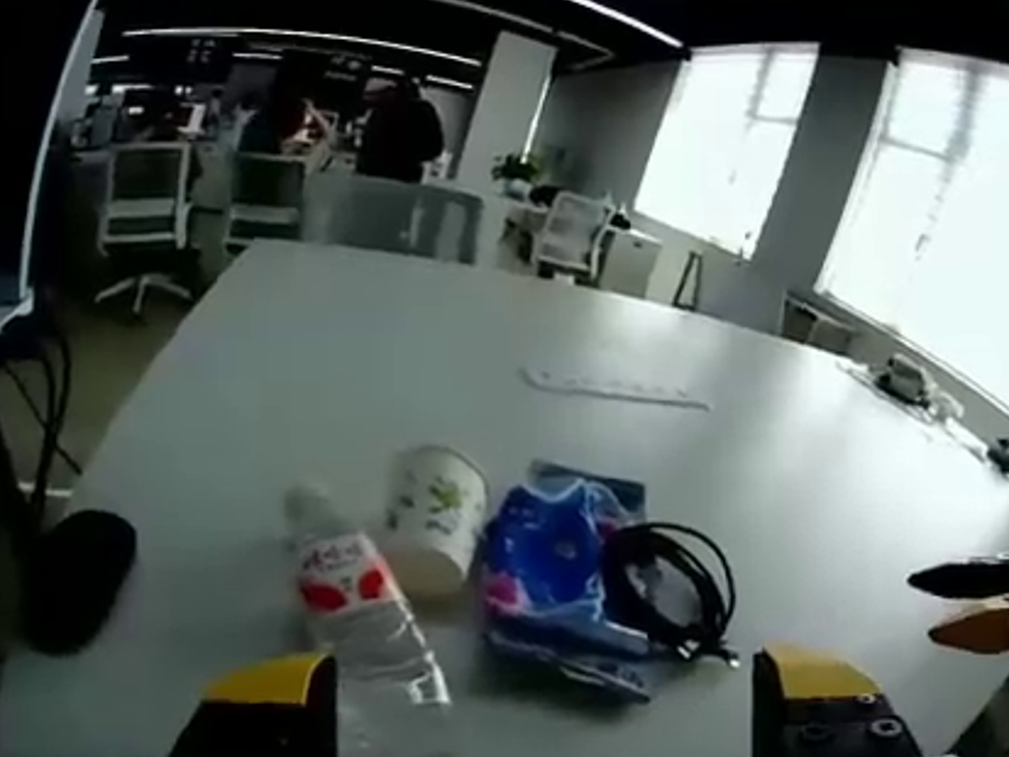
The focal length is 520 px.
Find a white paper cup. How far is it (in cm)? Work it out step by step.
Location: (436, 518)
Opposite edges: (388, 514), (479, 531)
Size in pixels = sqrt((479 - 388)^2 + (531 - 514)^2) = 93 px
Physical size ≈ 5.6 cm
Depth = focal length * physical size / size in pixels = 520 * 5.6 / 93 = 31.3 cm
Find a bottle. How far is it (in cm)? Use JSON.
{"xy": [392, 702], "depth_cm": 22.6}
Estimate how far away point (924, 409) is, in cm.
148.9
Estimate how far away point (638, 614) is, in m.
0.312
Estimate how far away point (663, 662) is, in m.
0.305
